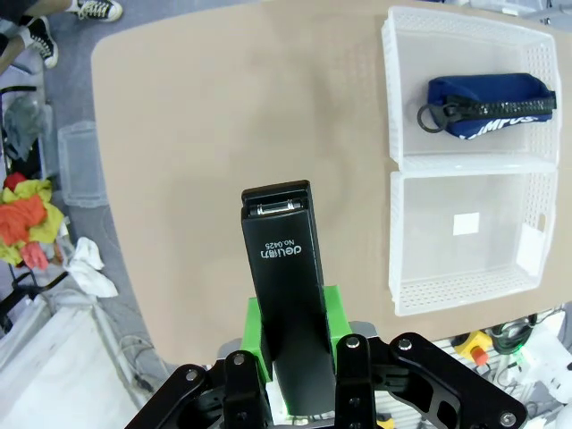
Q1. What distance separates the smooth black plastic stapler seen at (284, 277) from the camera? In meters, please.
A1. 0.127 m.

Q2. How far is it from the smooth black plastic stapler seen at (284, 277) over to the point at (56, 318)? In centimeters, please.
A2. 176.4 cm.

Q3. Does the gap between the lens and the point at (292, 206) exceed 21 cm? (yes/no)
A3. No.

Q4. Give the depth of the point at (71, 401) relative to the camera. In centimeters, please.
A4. 117.3 cm.

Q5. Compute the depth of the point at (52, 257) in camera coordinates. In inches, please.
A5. 52.5 in.

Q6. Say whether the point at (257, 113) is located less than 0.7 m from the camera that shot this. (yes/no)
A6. Yes.

